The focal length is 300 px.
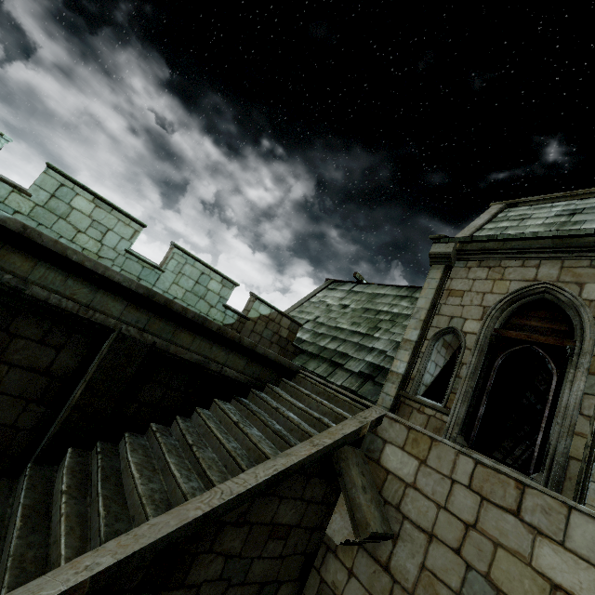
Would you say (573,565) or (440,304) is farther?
(440,304)

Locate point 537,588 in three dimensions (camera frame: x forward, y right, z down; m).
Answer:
(2.93, 2.37, 2.86)

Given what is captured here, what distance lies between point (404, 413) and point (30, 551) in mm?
6543

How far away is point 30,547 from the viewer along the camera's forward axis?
307 centimetres

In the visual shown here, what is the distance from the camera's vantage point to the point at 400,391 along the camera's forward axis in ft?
23.7

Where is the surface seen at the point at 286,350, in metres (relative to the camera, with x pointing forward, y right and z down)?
(11.37, -0.41, 2.04)

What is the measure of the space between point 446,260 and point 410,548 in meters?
6.44

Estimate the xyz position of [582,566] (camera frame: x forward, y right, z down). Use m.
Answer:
(2.81, 2.69, 2.54)

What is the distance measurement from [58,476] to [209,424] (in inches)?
81.9

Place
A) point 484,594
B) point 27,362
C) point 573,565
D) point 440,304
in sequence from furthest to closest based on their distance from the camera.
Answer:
point 440,304, point 27,362, point 484,594, point 573,565

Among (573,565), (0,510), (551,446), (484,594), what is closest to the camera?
(573,565)

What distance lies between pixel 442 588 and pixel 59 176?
10199mm

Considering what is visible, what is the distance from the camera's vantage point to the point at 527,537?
313 centimetres

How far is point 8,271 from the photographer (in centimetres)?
393

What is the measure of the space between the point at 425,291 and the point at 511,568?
5896 millimetres

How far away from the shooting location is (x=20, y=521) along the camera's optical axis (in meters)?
3.29

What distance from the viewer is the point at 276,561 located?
407 cm

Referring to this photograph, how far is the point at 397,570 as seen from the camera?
148 inches

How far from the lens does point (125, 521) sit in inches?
133

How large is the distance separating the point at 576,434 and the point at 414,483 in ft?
10.1

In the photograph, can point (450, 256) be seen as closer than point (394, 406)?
No

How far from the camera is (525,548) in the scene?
10.2 feet

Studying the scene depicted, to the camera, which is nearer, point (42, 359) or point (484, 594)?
point (484, 594)
